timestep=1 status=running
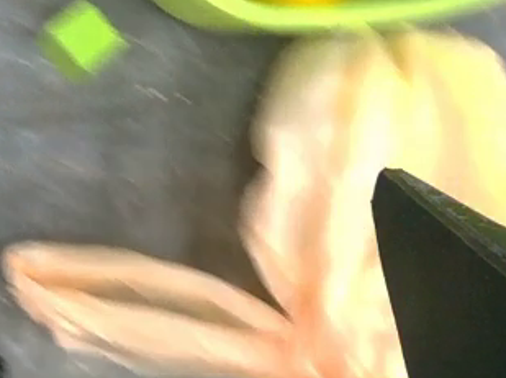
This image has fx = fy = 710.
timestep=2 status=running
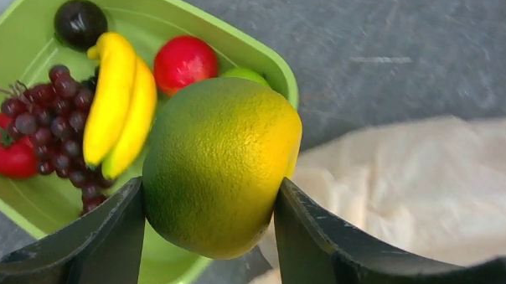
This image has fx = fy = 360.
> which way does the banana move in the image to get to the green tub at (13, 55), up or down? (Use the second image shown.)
up
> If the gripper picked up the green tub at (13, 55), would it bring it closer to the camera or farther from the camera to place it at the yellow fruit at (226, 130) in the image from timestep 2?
closer
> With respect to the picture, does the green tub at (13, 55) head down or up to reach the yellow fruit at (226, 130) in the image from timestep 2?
down
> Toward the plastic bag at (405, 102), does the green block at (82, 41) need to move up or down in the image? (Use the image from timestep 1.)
down
